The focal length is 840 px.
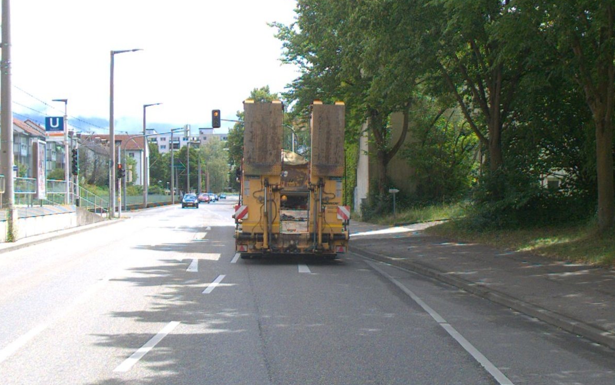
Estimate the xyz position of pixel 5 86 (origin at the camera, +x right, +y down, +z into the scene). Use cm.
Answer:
(-848, -284, 2350)

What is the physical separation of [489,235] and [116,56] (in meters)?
32.0

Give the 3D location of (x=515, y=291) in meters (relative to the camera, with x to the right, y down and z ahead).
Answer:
(3.21, 1.45, 12.98)

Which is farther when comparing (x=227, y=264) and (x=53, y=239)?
(x=53, y=239)

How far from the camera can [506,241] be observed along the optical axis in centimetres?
2289

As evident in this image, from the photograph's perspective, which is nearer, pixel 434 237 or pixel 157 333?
pixel 157 333

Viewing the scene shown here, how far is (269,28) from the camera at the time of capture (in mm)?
40717

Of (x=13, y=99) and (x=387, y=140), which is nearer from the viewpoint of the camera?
(x=13, y=99)

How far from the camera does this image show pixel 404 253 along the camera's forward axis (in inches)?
824

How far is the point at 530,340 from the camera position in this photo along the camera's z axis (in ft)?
30.3

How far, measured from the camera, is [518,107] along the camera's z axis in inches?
1028

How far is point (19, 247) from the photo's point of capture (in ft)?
71.8

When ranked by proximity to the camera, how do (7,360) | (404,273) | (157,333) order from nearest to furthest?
(7,360) → (157,333) → (404,273)

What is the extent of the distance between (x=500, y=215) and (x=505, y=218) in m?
0.18

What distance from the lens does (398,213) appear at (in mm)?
39031

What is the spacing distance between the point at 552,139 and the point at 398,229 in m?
7.24

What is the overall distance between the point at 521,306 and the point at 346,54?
16.7 m

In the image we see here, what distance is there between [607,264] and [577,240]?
3926 mm

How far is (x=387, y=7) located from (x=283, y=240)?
5229 mm

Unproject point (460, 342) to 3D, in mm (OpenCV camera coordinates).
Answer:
(1669, 1553, 9159)

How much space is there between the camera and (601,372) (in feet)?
25.3

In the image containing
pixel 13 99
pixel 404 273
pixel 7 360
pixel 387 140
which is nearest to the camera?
pixel 7 360

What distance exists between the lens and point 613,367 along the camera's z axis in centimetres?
788
